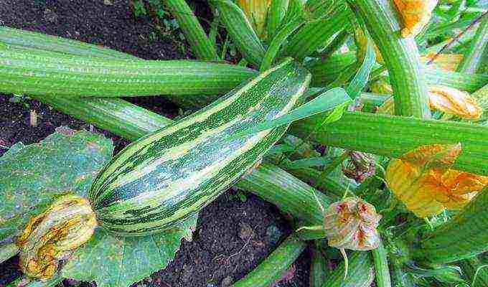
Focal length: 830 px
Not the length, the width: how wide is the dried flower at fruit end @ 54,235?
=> About 4.6 centimetres.
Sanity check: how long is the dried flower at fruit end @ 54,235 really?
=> About 8.6 centimetres.
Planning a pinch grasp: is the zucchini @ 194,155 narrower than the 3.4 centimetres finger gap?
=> No.
